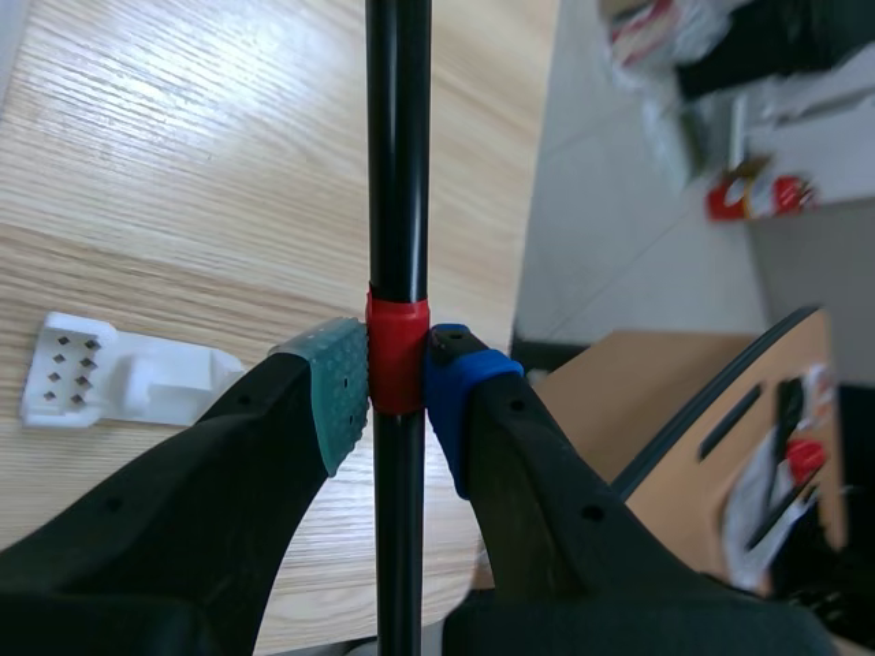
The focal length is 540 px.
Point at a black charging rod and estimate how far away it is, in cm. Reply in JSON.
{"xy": [398, 163], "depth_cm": 10.4}
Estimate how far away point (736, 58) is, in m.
1.730
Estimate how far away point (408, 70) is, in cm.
9.9
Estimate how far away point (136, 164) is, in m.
0.256
